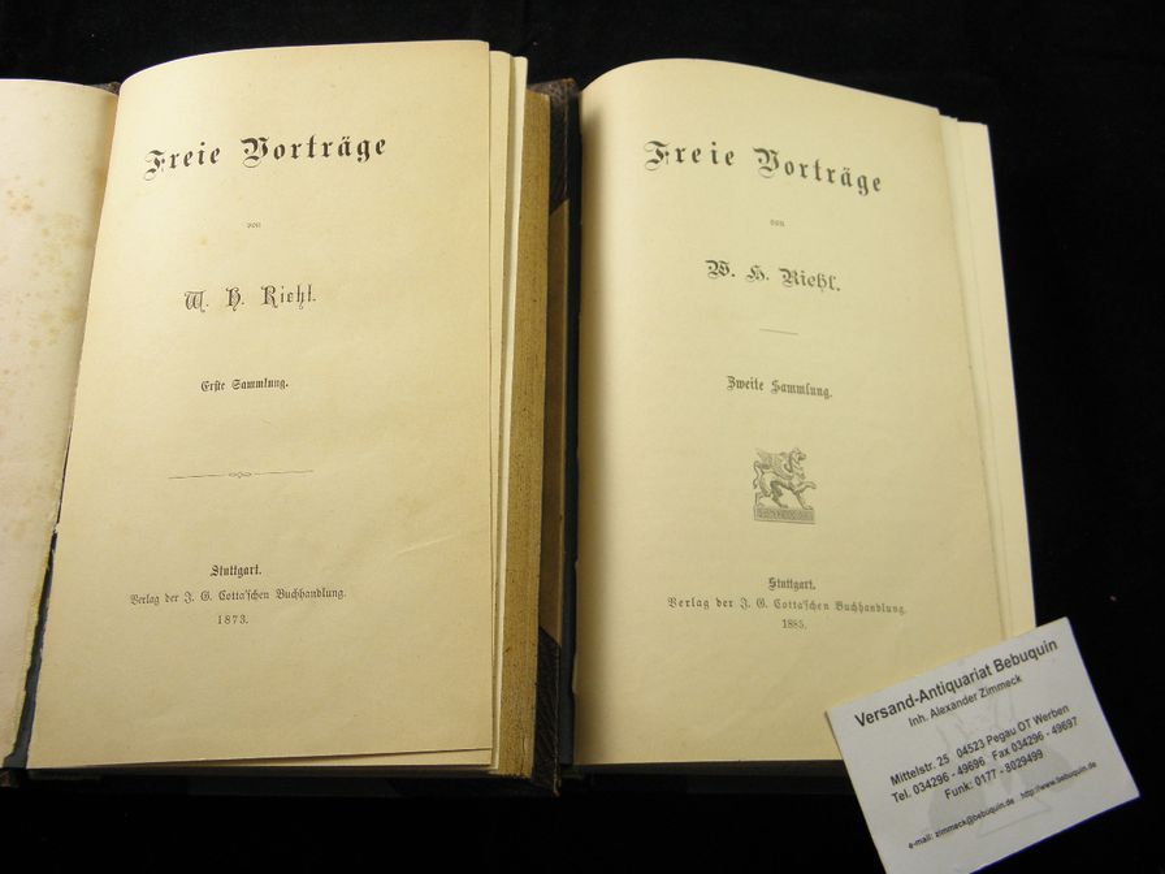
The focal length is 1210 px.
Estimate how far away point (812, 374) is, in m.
0.365
